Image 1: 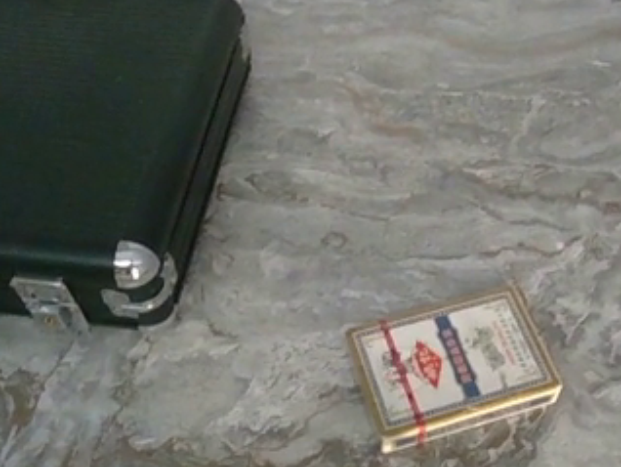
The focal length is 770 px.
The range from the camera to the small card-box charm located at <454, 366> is 351 millimeters.
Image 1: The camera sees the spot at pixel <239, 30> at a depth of 452 millimeters.
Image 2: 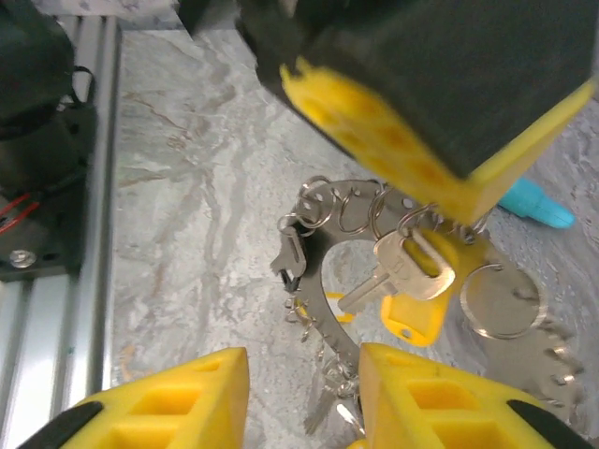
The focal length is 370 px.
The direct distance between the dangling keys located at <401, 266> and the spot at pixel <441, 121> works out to 72 millimeters.
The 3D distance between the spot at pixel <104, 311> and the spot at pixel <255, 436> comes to 134 millimeters.
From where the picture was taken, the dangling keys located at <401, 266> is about 125 millimeters away.
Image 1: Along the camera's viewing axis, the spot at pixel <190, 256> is 406 millimeters out.
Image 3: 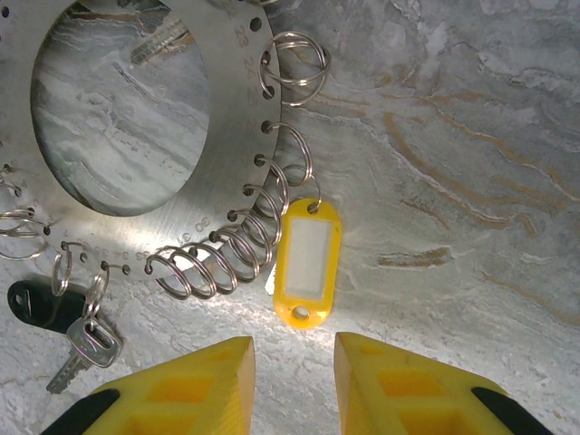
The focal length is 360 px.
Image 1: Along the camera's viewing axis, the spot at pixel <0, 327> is 402 millimeters out.
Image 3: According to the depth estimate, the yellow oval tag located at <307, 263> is 129 millimeters from the camera.
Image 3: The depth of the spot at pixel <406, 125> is 117 millimeters.
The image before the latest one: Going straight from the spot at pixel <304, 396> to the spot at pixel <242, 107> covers 305 millimeters.
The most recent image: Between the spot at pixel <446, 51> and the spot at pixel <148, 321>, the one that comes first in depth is the spot at pixel <446, 51>.
